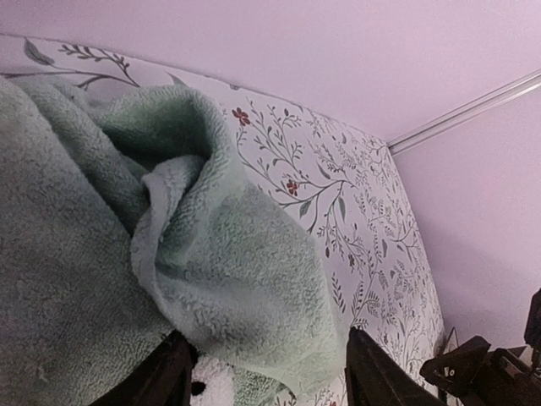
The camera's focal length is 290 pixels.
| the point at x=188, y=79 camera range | 201 millimeters |
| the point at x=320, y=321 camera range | 130 millimeters |
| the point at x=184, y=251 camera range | 103 millimeters |
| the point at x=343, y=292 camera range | 259 millimeters |
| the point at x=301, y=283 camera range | 134 millimeters |
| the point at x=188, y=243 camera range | 104 millimeters |
